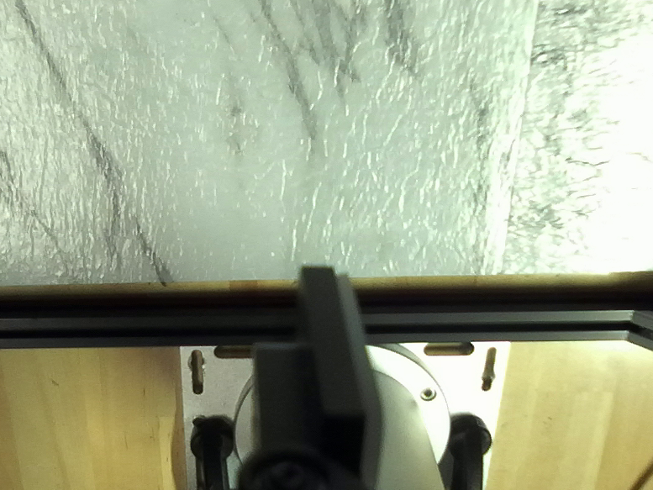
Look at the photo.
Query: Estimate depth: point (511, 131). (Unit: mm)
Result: 472 millimeters
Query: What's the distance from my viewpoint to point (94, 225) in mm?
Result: 473 millimeters
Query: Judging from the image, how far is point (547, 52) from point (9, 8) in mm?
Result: 250 millimeters
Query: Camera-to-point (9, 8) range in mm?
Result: 422 millimeters
